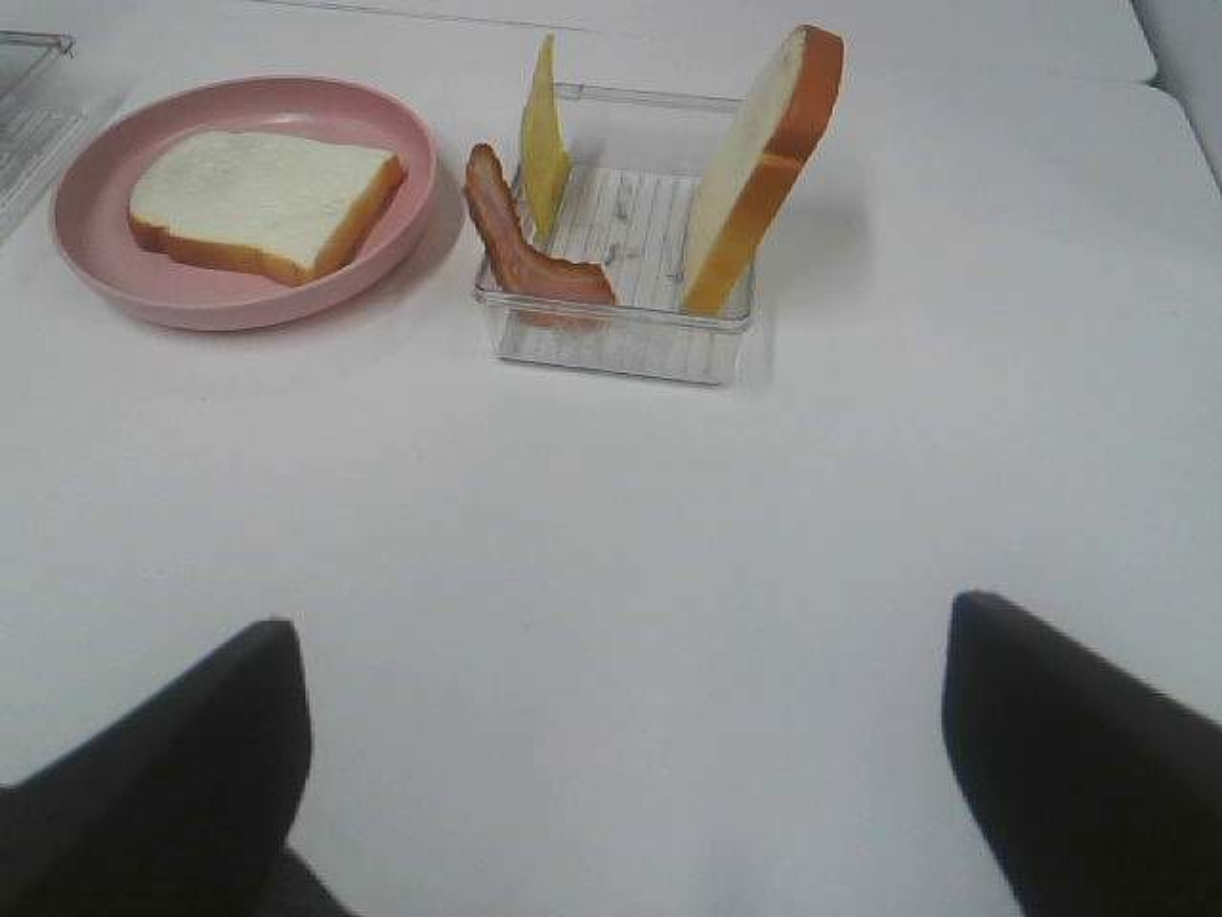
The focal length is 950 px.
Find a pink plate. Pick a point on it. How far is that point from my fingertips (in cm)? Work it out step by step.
Where the fingertips would meet: pixel (612, 672), depth ≈ 12.0 cm
Pink plate: pixel (163, 291), depth ≈ 50.3 cm
Forward = object depth − fingertip depth = 50.3 − 12.0 = 38.3 cm
Right of the fingertips ≈ -23.4 cm
Down from the fingertips ≈ -10.1 cm
Total distance = √(forward² + right² + down²) = √(38.3² + (-23.4)² + (-10.1)²) = 46.0 cm
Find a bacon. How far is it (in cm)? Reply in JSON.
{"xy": [524, 268], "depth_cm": 46.6}
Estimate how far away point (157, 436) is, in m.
0.449
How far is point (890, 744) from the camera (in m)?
0.357
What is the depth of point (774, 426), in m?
0.457
